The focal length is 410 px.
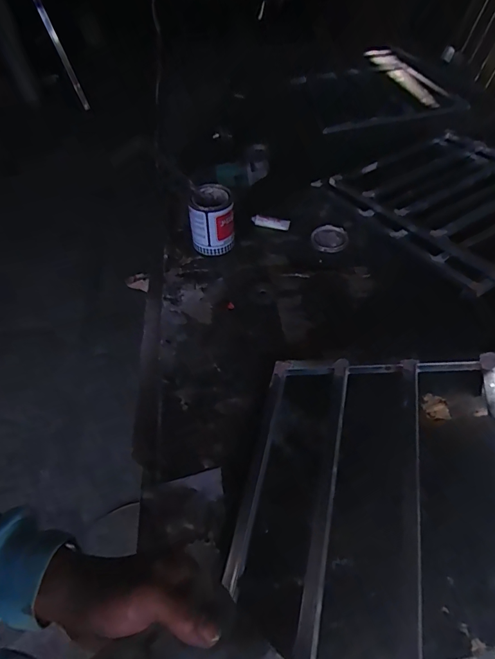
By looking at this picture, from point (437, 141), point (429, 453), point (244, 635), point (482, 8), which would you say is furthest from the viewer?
point (482, 8)

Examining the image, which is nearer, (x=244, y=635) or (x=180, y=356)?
(x=244, y=635)

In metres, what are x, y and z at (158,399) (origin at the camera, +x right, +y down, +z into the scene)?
(-0.163, 0.128, 0.749)

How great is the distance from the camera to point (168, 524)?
601mm

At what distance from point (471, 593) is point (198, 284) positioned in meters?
0.72

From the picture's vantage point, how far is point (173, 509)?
0.62 meters

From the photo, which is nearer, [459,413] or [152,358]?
[459,413]

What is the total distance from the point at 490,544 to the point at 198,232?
0.80 meters

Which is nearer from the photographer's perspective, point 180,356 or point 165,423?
point 165,423

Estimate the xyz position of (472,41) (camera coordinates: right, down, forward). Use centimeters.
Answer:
(101.8, -130.6, 185.4)

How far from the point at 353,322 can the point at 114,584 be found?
2.078 ft

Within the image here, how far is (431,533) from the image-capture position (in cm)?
57.7

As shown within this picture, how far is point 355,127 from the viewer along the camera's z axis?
1336 millimetres

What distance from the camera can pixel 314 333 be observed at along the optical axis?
821 millimetres

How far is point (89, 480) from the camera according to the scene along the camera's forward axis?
1.47 m

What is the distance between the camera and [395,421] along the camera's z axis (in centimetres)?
63.8

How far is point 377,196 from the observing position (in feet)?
3.45

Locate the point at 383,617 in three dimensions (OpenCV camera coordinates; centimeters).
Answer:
(17.5, 37.1, 52.6)

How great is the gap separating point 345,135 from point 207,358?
963 millimetres

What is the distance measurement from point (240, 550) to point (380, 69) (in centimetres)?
186.5

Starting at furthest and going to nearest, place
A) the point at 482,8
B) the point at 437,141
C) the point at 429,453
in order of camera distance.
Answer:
the point at 482,8 → the point at 437,141 → the point at 429,453

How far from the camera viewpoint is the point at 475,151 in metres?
1.18

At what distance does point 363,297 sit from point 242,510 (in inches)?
19.40
